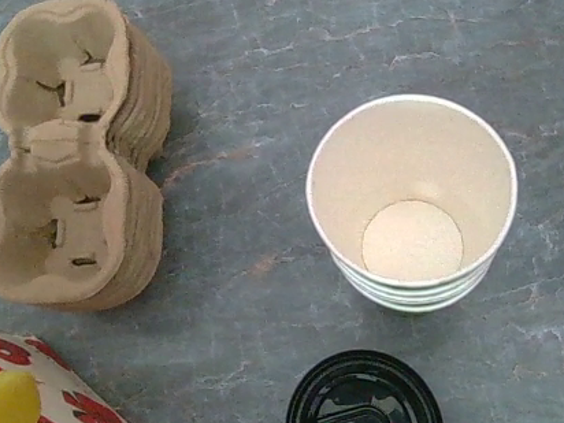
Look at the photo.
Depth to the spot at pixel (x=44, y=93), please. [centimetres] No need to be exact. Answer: The spot at pixel (x=44, y=93) sits about 41 cm away.
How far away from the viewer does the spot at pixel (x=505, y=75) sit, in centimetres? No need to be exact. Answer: Around 42 cm.
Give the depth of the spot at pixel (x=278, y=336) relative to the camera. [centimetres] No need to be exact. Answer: Estimated at 39 cm.
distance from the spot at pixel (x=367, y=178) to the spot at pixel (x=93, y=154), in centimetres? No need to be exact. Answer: It's about 19 cm.
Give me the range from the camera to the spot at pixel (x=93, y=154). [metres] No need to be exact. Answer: Maybe 0.37 m.
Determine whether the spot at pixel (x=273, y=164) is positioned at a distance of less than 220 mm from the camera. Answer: no
